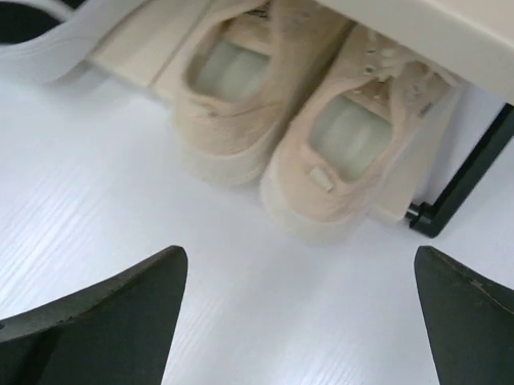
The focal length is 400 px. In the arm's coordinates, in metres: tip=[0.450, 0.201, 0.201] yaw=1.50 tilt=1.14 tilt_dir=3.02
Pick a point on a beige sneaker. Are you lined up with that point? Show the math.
Beige sneaker: at (356, 125)
Spot straight below the gripper: (275, 285)
Gap right in the picture ≈ 0.049 m
Gap up in the picture ≈ 0.103 m
Picture right, in the arm's axes = (cos(yaw), sin(yaw)) = (cos(1.50), sin(1.50)) = (0.071, 0.997)
Picture up, in the arm's axes = (-sin(yaw), cos(yaw)) = (-0.997, 0.071)
Move = gap right * picture right + gap up * picture up = 0.049 * (0.071, 0.997) + 0.103 * (-0.997, 0.071) = (-0.099, 0.056) m
Goal = tip + move = (0.450, 0.201) + (-0.099, 0.056) = (0.351, 0.257) m
Length of the move = sqrt((-0.099)^2 + 0.056^2) = 0.114 m
Lined up (within 0.02 m)? 0.114 >= 0.02, so no
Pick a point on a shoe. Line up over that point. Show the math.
Shoe: at (51, 3)
Spot straight below the gripper: (275, 285)
Gap right in the picture ≈ -0.158 m
Gap up in the picture ≈ 0.175 m
Picture right, in the arm's axes = (cos(yaw), sin(yaw)) = (cos(1.50), sin(1.50)) = (0.071, 0.997)
Picture up, in the arm's axes = (-sin(yaw), cos(yaw)) = (-0.997, 0.071)
Move = gap right * picture right + gap up * picture up = -0.158 * (0.071, 0.997) + 0.175 * (-0.997, 0.071) = (-0.186, -0.145) m
Goal = tip + move = (0.450, 0.201) + (-0.186, -0.145) = (0.264, 0.056) m
Length of the move = sqrt((-0.186)^2 + (-0.145)^2) = 0.236 m
Lined up before moving (within 0.02 m)? 0.236 >= 0.02, so no
